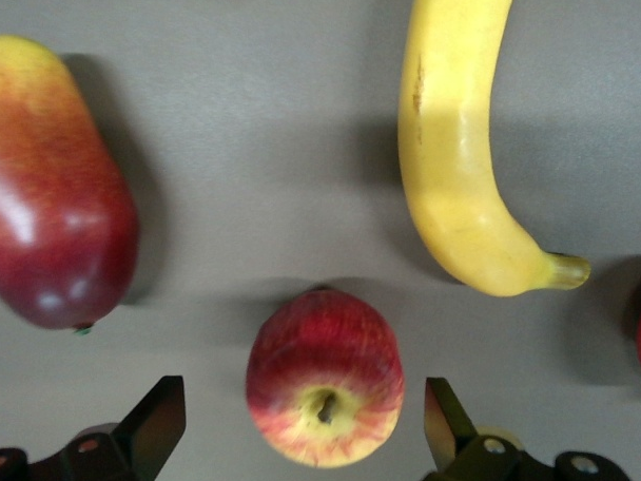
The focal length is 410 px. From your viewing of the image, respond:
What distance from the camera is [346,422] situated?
6.49 inches

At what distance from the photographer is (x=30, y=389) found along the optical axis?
239mm

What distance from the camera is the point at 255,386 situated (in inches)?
6.57

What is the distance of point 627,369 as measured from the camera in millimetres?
225

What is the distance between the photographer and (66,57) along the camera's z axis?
0.627 ft

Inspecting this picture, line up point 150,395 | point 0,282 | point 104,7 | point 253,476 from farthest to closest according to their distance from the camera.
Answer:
point 253,476, point 104,7, point 0,282, point 150,395

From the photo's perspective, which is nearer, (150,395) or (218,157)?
(150,395)

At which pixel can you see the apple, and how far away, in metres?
[325,374], 0.159 metres

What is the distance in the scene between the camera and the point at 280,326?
0.175 m

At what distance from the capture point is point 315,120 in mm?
196

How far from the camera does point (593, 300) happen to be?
0.706 ft

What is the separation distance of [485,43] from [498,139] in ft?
0.184

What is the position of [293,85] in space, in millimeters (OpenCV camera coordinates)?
(-13, -72, 192)

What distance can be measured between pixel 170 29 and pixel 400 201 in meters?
0.134

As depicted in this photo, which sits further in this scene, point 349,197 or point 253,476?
point 253,476

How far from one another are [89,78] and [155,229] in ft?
0.250

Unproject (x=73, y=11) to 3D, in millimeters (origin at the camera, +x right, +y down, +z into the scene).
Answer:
(-111, -103, 186)
